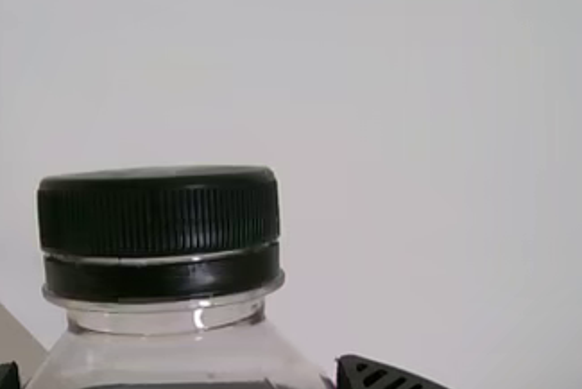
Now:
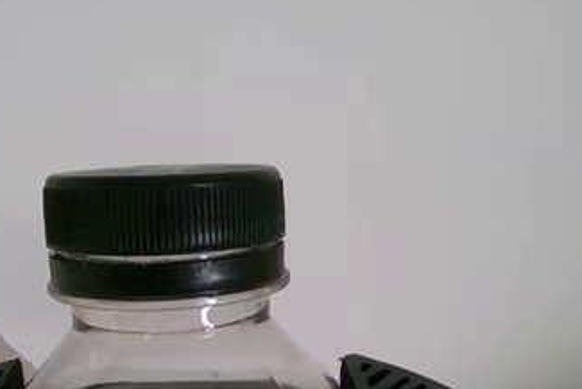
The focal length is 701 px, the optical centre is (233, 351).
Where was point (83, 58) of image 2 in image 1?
[143, 83]
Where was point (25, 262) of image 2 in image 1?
hidden
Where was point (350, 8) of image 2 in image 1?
[402, 40]
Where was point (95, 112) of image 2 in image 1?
[152, 134]
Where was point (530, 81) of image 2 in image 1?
[578, 113]
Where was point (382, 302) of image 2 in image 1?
[422, 326]
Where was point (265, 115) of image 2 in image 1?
[315, 141]
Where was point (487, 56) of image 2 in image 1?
[536, 88]
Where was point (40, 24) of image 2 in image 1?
[104, 51]
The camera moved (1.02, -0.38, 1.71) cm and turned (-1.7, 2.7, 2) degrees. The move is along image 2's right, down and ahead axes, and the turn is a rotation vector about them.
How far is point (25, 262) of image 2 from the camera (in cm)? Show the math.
Match in image 1: hidden, so can't triangulate
Estimated depth ≈ 84.3 cm
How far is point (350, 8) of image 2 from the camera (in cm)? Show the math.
Match in image 1: (402, 40)
Lens distortion: small
Without the rotation = (402, 40) rotated by (1.7, -2.7, -2) degrees = (358, 13)
Shift in x = 358 − 350 = 8 px, too small to triangulate
Estimated depth ≈ 57.5 cm
